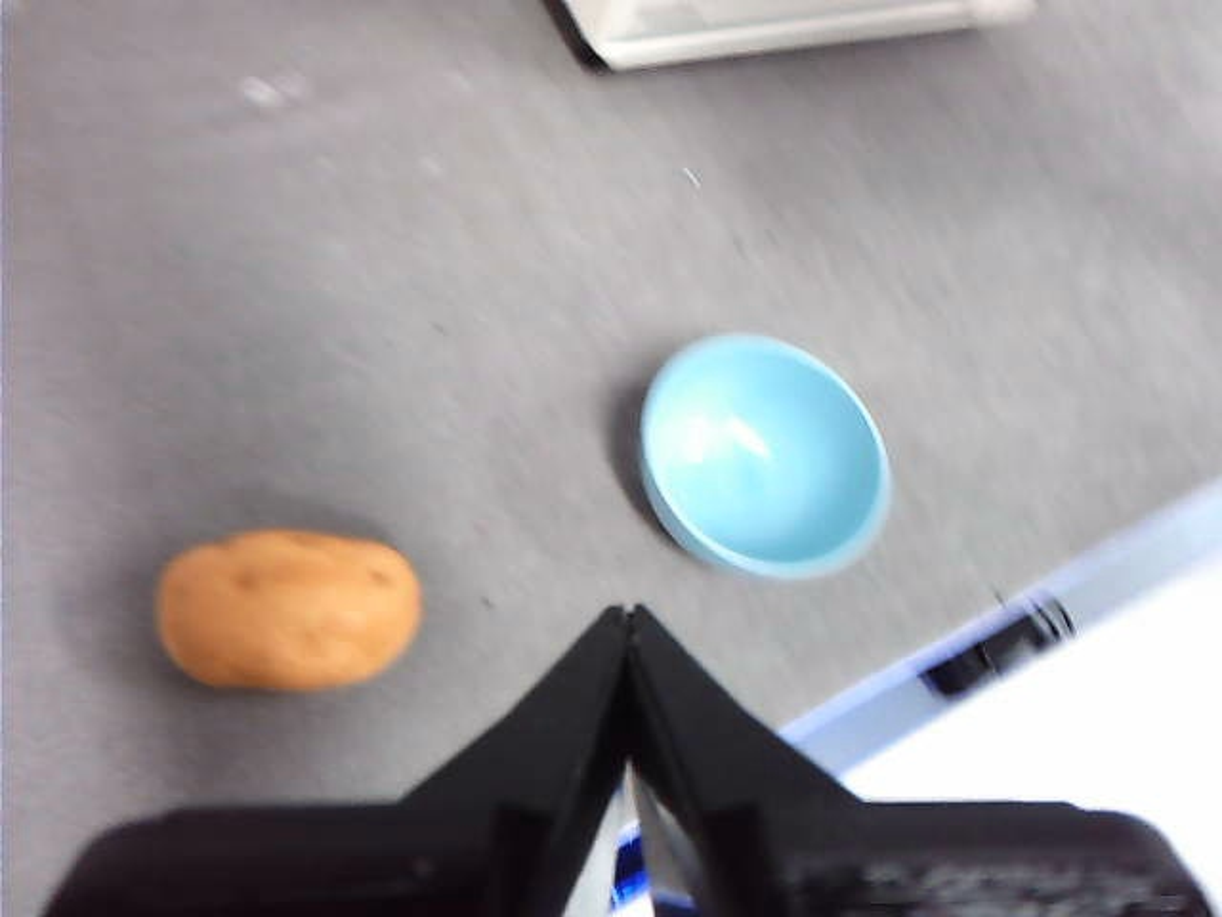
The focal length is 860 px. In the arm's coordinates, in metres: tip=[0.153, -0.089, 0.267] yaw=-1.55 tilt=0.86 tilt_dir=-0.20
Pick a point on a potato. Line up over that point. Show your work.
Potato: at (289, 608)
Spot straight below the gripper: (469, 824)
Error right in the image: about -0.075 m
Error up in the image: about 0.066 m
Image right, in the arm's axes = (cos(yaw), sin(yaw)) = (cos(-1.55), sin(-1.55)) = (0.021, -1.000)
Image up, in the arm's axes = (-sin(yaw), cos(yaw)) = (1.000, 0.021)
Move = error right * image right + error up * image up = -0.075 * (0.021, -1.000) + 0.066 * (1.000, 0.021) = (0.064, 0.076) m
New position = tip + move = (0.153, -0.089) + (0.064, 0.076) = (0.217, -0.013) m
Length of the move = sqrt(0.064^2 + 0.076^2) = 0.099 m
Lined up before the move (within 0.02 m)? 0.099 >= 0.02, so no
